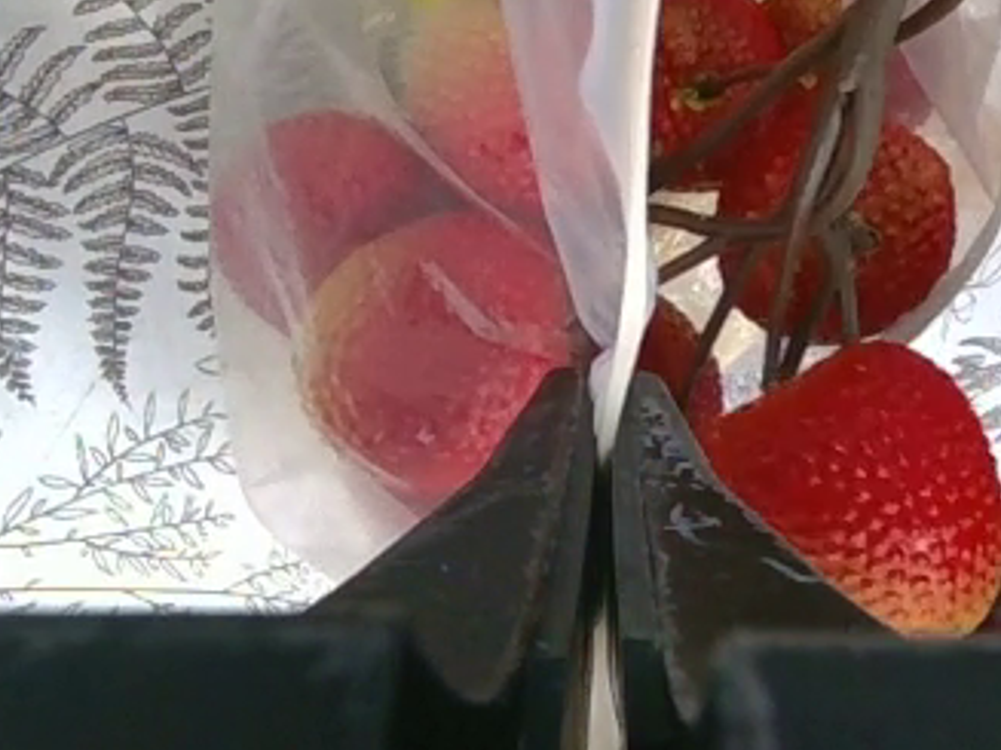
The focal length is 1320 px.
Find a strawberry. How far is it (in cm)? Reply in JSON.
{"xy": [855, 454], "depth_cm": 15.5}
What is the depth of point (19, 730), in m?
0.032
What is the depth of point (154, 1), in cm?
26.3
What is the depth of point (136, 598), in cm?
27.4
